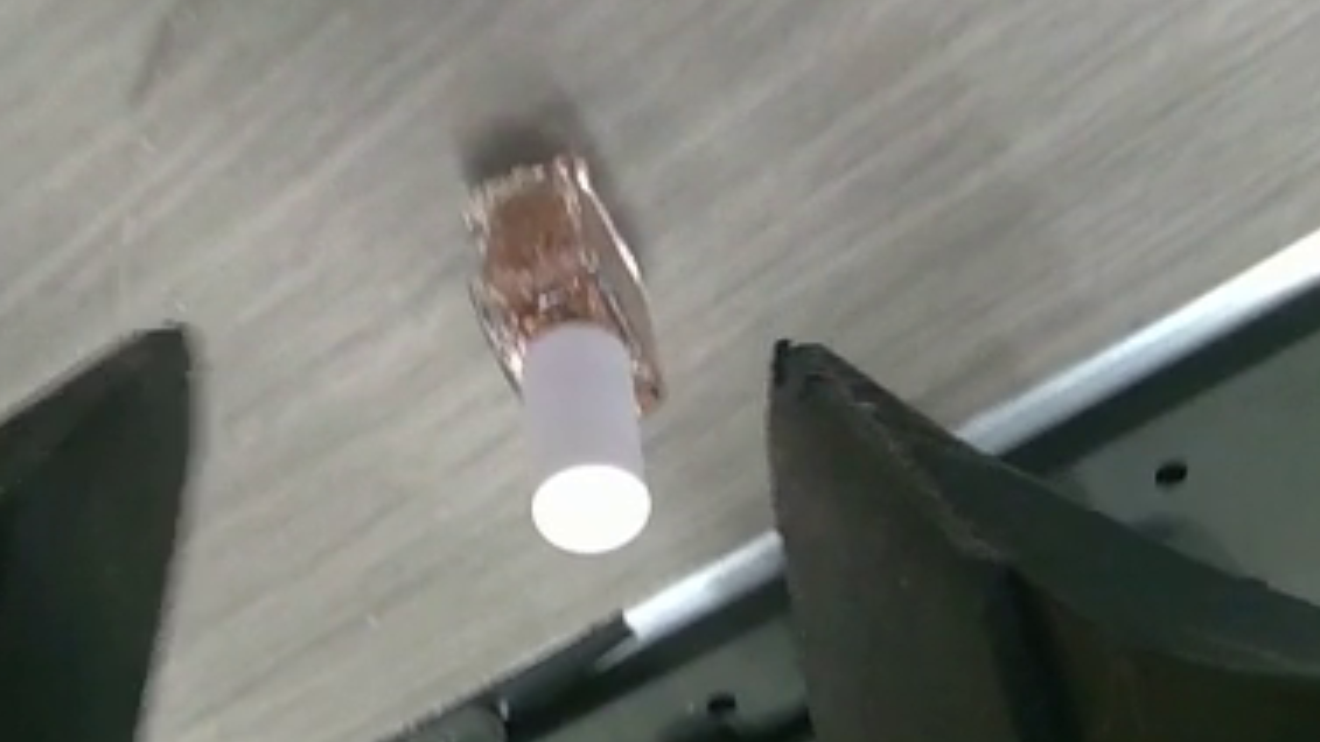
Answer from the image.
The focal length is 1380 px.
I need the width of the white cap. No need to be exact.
14 millimeters
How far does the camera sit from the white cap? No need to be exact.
189 millimeters
